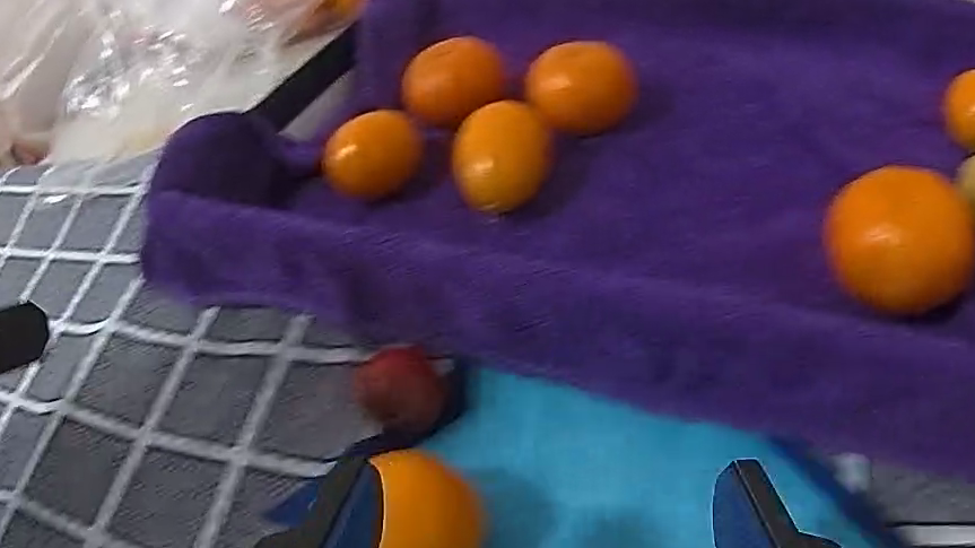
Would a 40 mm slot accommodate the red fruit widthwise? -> Yes
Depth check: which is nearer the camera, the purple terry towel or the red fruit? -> The nearer to the camera, of the purple terry towel and the red fruit, is the red fruit.
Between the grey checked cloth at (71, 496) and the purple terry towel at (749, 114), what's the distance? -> A string stretched from the grey checked cloth at (71, 496) to the purple terry towel at (749, 114) would measure 277 mm.
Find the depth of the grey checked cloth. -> From the lens, the grey checked cloth is about 181 mm away.
